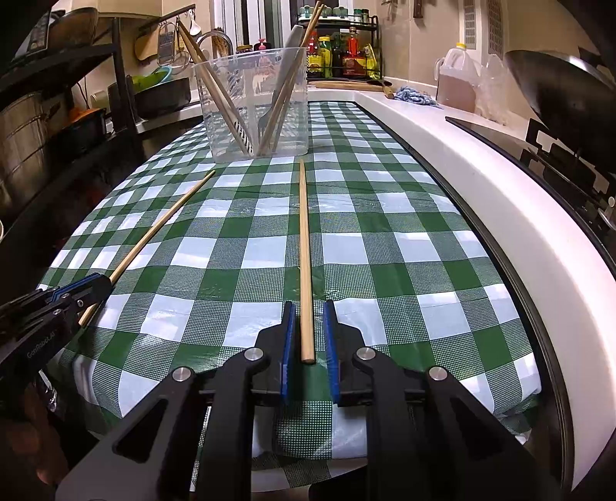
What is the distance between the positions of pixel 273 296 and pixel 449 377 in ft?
0.35

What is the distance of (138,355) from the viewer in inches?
4.14

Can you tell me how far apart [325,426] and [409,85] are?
0.97 meters

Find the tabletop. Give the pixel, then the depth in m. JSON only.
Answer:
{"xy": [401, 221], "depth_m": 0.190}

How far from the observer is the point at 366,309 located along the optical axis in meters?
0.13

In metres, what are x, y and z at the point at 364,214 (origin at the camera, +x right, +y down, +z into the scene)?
(0.048, -0.032, 0.198)

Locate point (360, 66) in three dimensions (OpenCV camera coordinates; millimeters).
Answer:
(248, -871, 835)

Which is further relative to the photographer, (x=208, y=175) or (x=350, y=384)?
(x=208, y=175)

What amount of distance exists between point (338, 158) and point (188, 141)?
1.195ft

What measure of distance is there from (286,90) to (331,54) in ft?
3.12

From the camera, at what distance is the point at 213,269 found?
0.518ft

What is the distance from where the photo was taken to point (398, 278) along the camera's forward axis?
14.7cm

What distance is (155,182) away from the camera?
282 millimetres

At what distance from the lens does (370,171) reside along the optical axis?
262mm

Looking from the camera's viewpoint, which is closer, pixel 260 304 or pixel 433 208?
pixel 260 304

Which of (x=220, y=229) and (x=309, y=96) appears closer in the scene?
(x=220, y=229)

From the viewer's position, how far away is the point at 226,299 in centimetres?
14.0

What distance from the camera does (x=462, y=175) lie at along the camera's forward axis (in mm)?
181
